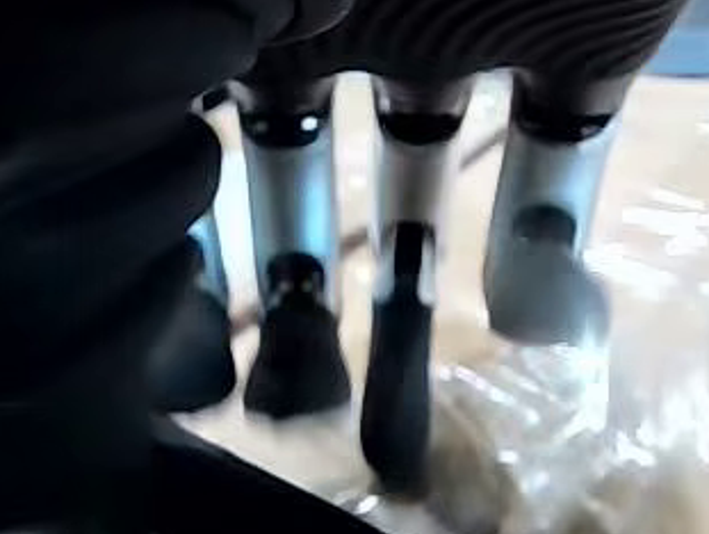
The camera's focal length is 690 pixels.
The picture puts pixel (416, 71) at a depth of 7.5 cm.
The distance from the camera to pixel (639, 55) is 7.4 cm.
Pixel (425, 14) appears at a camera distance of 6.6 cm.
